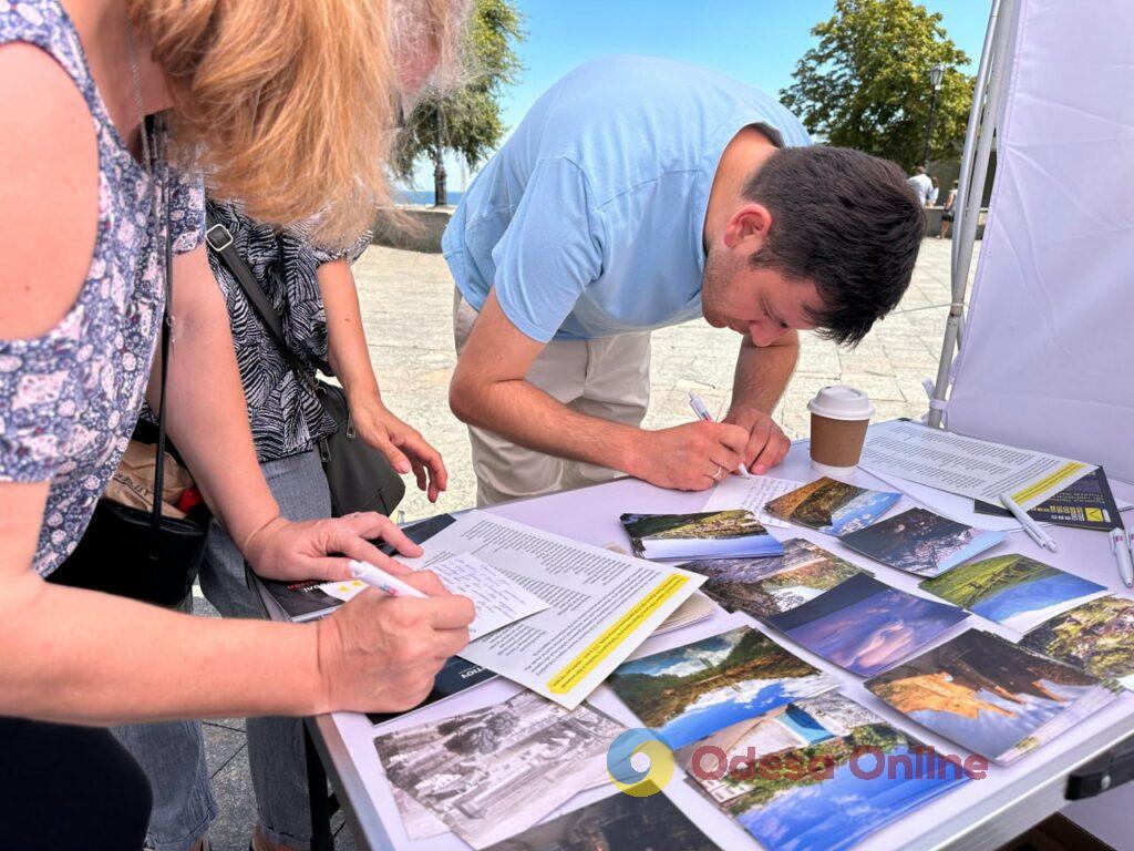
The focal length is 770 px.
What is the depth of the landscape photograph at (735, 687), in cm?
80.4
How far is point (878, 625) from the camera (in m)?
0.916
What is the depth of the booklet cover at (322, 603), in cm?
95.5
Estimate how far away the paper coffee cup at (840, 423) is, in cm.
139.5
